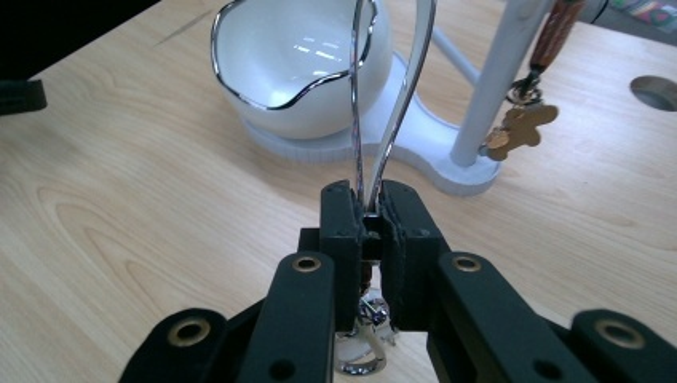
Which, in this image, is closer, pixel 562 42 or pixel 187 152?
pixel 562 42

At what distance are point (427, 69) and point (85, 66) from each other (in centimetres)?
37.0

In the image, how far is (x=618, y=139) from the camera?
294mm

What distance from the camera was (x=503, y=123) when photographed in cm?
23.0

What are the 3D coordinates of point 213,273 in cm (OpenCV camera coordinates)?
(-8.7, 5.8, 24.2)

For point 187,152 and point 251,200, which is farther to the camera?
point 187,152

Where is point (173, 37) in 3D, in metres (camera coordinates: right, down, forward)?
(-0.192, -0.180, 0.403)

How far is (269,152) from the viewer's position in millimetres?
300

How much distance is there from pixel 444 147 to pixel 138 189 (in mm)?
253

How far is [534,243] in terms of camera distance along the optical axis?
0.245m

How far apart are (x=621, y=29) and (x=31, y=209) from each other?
1984 mm

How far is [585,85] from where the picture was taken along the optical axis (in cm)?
33.2

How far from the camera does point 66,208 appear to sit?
0.906 ft

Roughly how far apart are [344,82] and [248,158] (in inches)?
4.69

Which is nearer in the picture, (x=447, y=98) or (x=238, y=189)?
(x=238, y=189)

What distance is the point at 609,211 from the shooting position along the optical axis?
10.11 inches

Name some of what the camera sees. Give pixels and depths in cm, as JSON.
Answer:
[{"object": "white bowl", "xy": [299, 61], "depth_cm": 30.2}]

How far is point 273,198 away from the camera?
274mm
